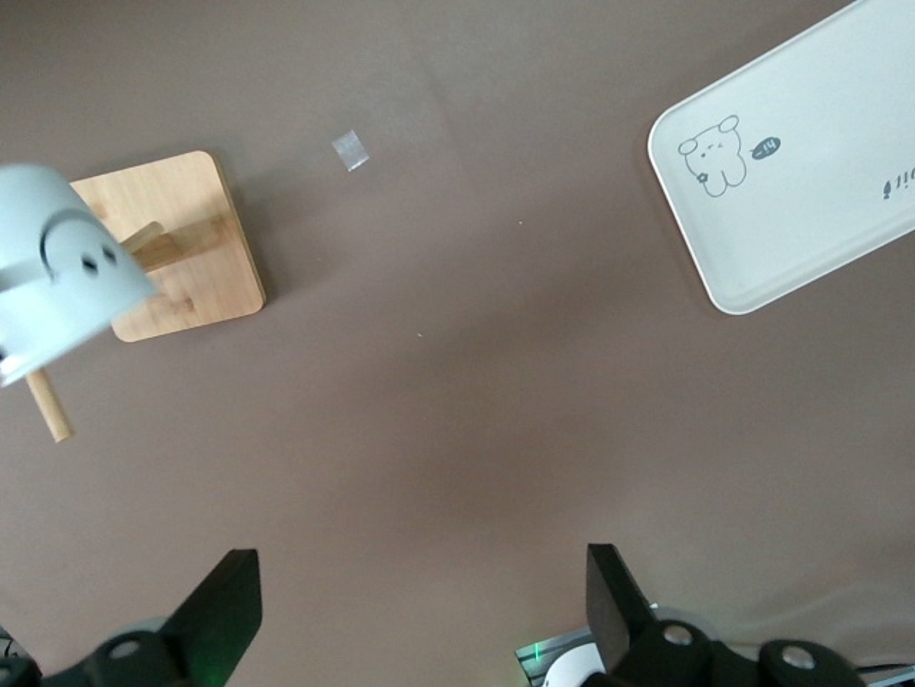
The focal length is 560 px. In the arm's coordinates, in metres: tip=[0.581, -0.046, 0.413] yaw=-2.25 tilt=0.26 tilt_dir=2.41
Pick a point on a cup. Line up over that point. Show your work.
Cup: pixel (57, 265)
Where the gripper would land: (456, 270)
Error right in the image ≈ -0.195 m
Error up in the image ≈ 0.063 m
Image right, in the arm's axes = (cos(yaw), sin(yaw)) = (cos(-2.25), sin(-2.25)) = (-0.628, -0.778)
Image up, in the arm's axes = (-sin(yaw), cos(yaw)) = (0.778, -0.628)
Move = error right * image right + error up * image up = -0.195 * (-0.628, -0.778) + 0.063 * (0.778, -0.628) = (0.171, 0.112) m
Target = tip + move = (0.581, -0.046) + (0.171, 0.112) = (0.752, 0.066) m
Distance to move = sqrt(0.171^2 + 0.112^2) = 0.204 m
Lined up before moving (within 0.02 m)? 0.204 >= 0.02, so no
